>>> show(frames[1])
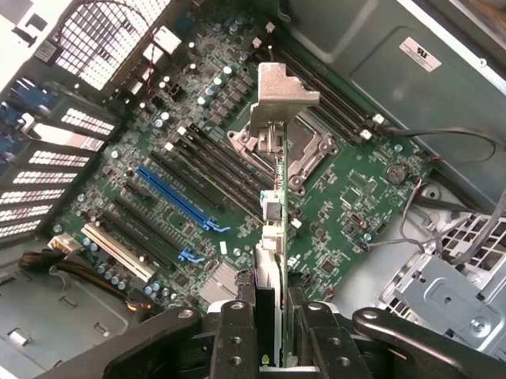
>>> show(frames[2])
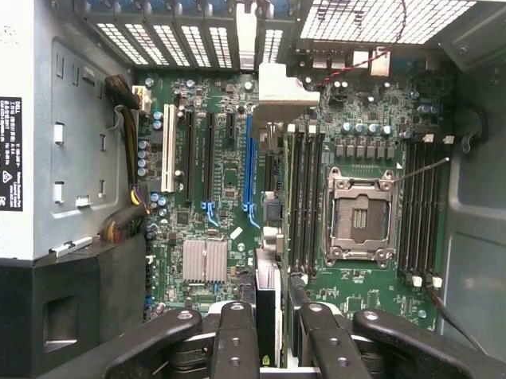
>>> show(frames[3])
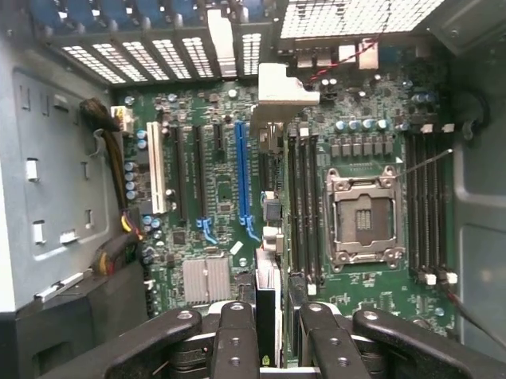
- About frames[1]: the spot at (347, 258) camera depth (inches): 13
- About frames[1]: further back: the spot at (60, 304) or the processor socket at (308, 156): processor socket at (308, 156)
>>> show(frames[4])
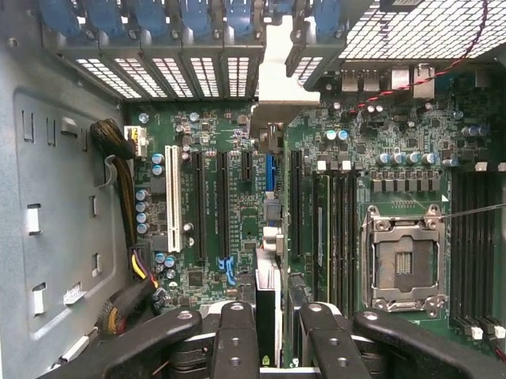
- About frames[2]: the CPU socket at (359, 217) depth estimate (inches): 13
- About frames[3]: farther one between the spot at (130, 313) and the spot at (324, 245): spot at (324, 245)
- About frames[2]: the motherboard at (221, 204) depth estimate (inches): 13
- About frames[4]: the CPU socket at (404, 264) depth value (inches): 11
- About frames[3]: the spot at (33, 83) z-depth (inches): 8
